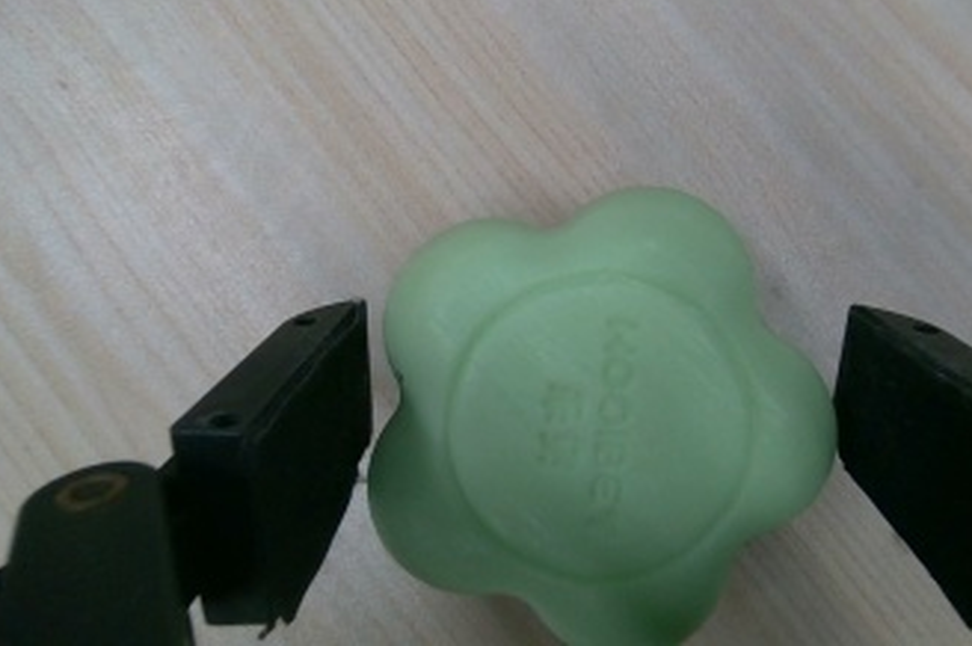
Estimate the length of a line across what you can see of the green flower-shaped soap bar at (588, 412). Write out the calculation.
True size ≈ 5.7 cm
Edges: (405, 394), (835, 438)
Apparent size = √((835 - 405)² + (438 - 394)²) = 432 px
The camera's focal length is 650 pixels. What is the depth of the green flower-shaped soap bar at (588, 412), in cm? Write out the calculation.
Depth = focal length × true size / apparent size = 650 × 5.7 / 432 = 8.6 cm
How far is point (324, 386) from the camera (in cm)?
7.7
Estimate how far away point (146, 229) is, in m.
0.117
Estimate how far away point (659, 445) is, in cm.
8.1
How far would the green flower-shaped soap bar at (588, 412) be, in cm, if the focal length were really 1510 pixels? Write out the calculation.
Depth = focal length × true size / apparent size = 1510 × 5.7 / 432 = 19.9 cm
